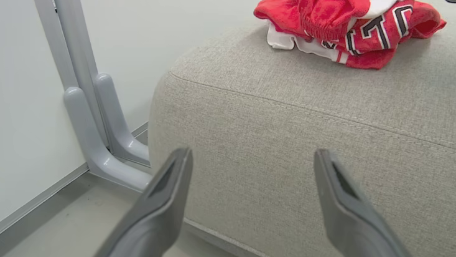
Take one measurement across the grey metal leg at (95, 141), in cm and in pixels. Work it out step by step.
Real span ≈ 18.9 cm
Endpoints: (65, 104), (133, 188)
Apparent span = sqrt((133 - 65)^2 + (188 - 104)^2) = 108 px
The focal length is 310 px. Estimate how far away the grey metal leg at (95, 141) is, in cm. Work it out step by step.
Distance = focal length * real span / apparent span = 310 * 18.9 / 108 = 54.2 cm
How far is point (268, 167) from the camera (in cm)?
31.9
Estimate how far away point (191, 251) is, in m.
0.529
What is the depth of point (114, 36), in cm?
58.0
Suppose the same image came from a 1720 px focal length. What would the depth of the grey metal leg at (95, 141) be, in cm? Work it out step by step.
Distance = focal length * real span / apparent span = 1720 * 18.9 / 108 = 301.0 cm
